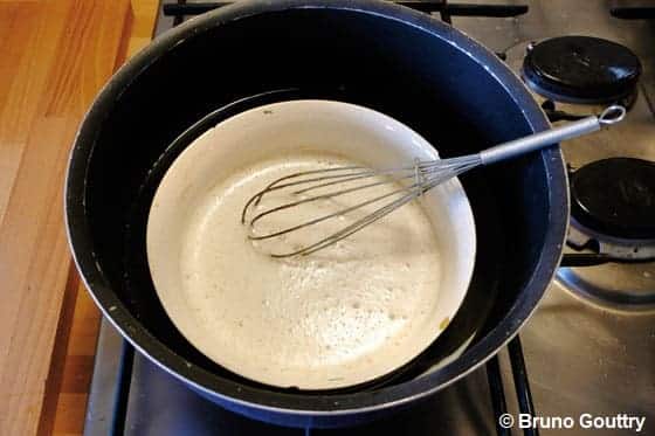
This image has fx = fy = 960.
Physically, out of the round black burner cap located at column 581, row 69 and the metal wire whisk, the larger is the metal wire whisk.
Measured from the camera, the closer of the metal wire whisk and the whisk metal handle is the whisk metal handle.
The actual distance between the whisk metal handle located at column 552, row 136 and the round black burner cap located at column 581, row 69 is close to 0.133 metres.
